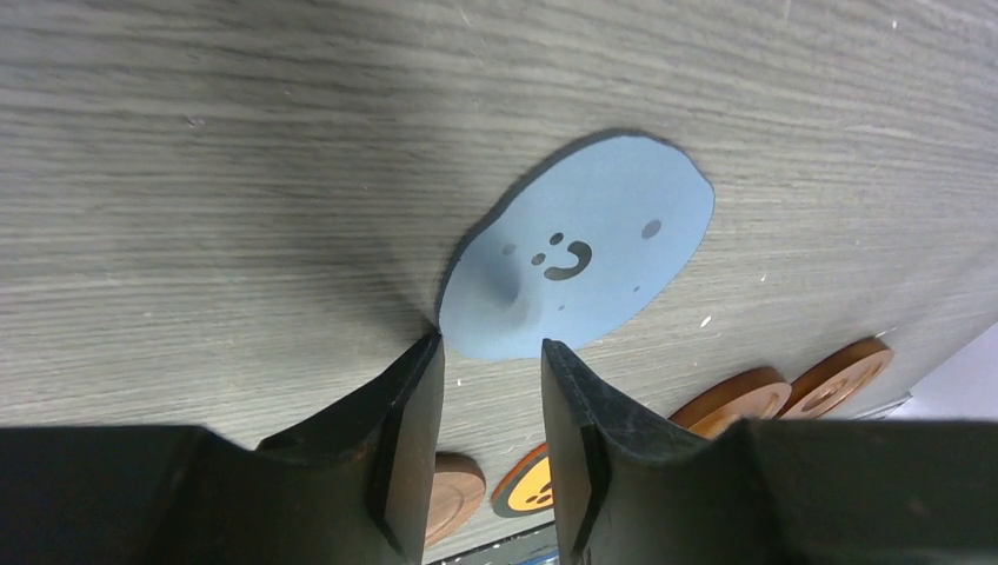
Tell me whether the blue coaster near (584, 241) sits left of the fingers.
No.
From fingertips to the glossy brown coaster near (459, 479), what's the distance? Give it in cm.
8.7 centimeters.
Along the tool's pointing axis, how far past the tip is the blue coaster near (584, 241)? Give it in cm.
1.9 centimeters.
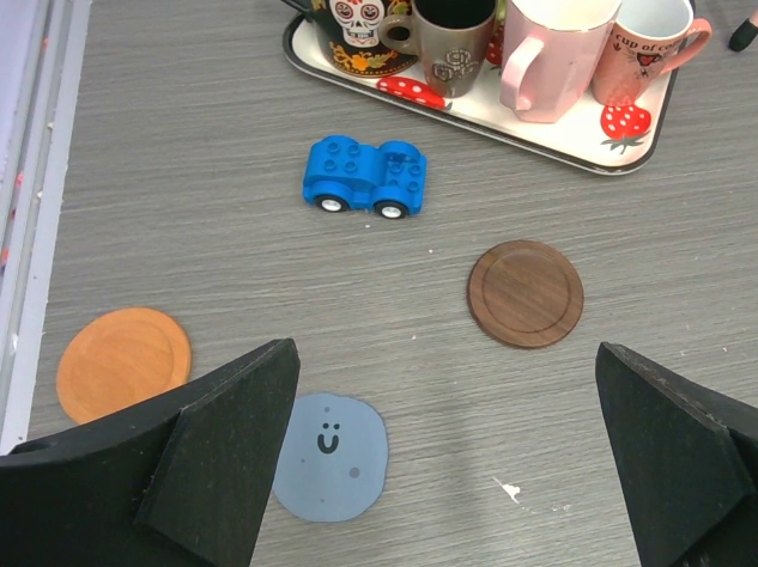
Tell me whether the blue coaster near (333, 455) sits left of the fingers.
Yes.
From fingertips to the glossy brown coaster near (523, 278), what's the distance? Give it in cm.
26.2 centimeters.
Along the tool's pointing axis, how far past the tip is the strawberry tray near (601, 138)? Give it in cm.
31.8 centimeters.
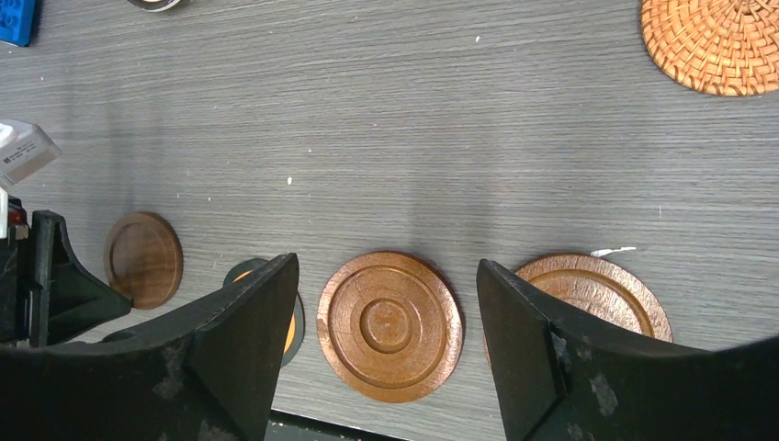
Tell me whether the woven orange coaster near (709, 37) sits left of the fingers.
No.
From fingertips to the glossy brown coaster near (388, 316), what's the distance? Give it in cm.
14.9 centimeters.
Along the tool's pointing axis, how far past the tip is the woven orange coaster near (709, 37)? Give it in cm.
14.3 centimeters.
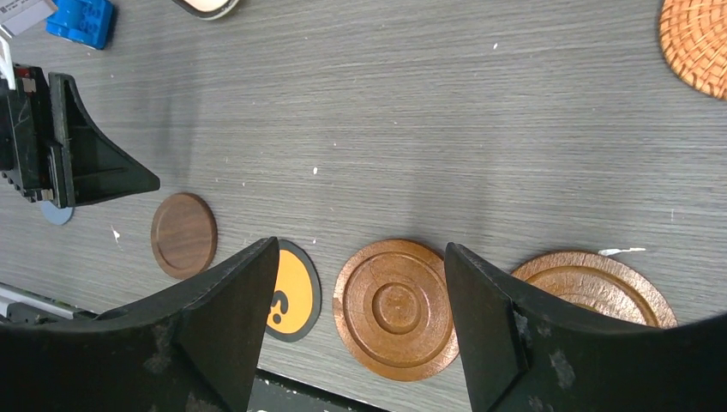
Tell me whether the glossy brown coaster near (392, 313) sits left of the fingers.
No.
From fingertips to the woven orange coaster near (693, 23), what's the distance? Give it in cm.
24.8 centimeters.
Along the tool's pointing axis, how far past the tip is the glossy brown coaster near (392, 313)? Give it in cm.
4.0 centimeters.
